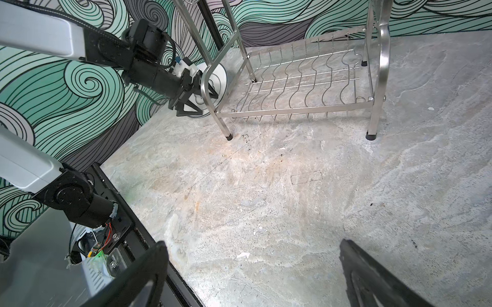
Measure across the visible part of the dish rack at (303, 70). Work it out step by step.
Real size ≈ 32.4 cm
Edge pixels: (204, 70), (388, 70)
Size in the image = 388 − 204 = 184 px
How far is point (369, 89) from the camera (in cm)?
38.7
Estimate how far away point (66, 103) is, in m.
0.542
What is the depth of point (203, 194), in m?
0.377
